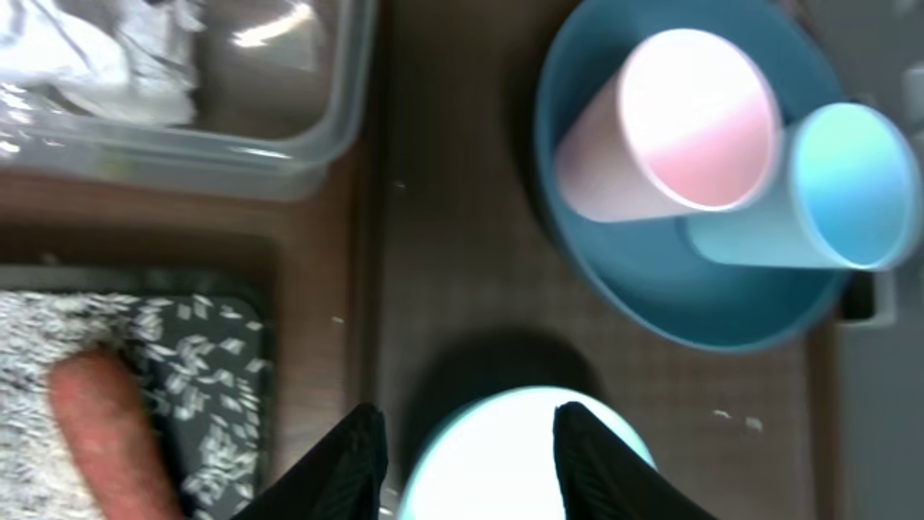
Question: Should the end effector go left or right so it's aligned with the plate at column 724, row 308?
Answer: right

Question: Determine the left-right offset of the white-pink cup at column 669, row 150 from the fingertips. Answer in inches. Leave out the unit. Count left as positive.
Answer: -4.2

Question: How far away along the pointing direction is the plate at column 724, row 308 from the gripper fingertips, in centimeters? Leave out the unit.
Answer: 15.6

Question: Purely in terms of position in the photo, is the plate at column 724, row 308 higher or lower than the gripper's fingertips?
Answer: higher

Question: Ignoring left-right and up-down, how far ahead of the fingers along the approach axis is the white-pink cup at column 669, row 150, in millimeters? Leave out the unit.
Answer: 174

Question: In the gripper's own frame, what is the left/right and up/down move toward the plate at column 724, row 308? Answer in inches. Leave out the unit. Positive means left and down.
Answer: (-5.8, 2.7)

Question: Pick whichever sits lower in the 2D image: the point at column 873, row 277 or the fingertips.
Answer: the fingertips

